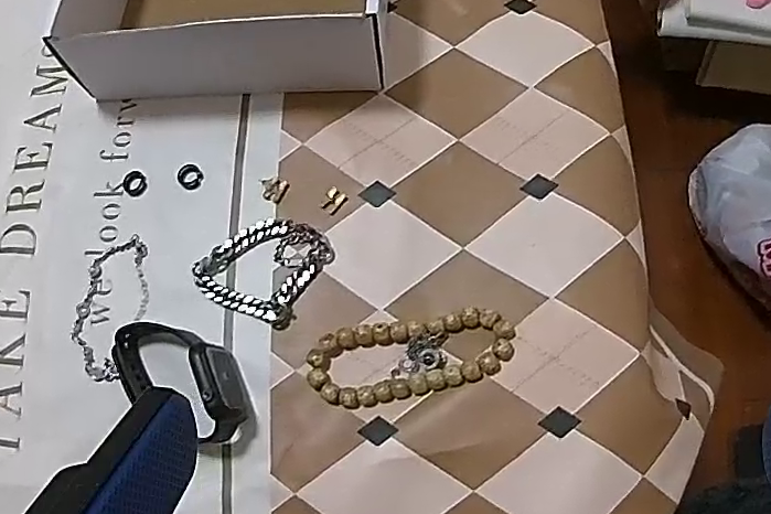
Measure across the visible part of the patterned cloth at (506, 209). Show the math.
Physical span ~ 18.1 cm
Opposite edges: (285, 209), (638, 209)
Span in the image = 638 - 285 = 353 px
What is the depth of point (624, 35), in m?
0.905
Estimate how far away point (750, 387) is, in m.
0.740
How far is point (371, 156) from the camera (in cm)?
35.2
